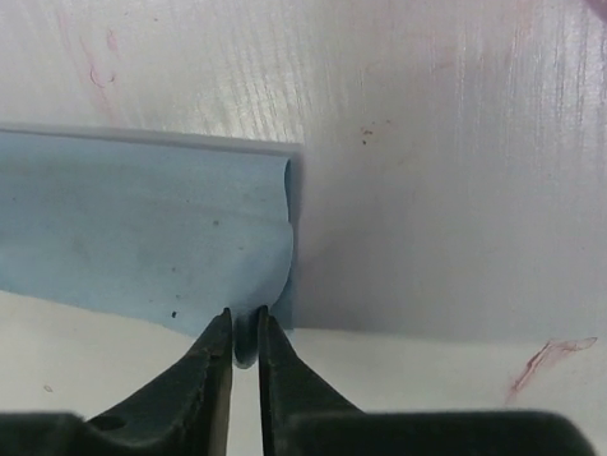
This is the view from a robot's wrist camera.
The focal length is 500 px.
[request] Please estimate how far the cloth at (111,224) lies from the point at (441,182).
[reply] 95 millimetres.
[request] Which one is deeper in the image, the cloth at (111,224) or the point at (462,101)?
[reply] The cloth at (111,224).
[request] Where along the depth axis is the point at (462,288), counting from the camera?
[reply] 128 millimetres.
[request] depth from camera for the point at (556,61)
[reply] 95 millimetres.
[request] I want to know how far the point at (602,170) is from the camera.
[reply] 104 millimetres.
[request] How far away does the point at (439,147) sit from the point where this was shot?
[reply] 109 millimetres.
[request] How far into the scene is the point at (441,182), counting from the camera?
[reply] 113 millimetres.
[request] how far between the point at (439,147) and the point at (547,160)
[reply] 21 millimetres.
